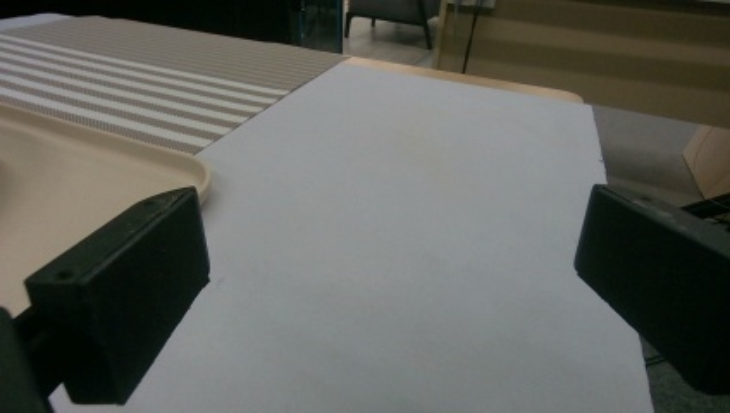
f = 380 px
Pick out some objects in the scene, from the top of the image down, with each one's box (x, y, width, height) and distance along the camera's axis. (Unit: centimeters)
striped placemat: [0, 17, 343, 136]; 36.0 cm
white paper sheet: [119, 65, 534, 348]; 19.9 cm
beige tray: [0, 105, 210, 210]; 22.7 cm

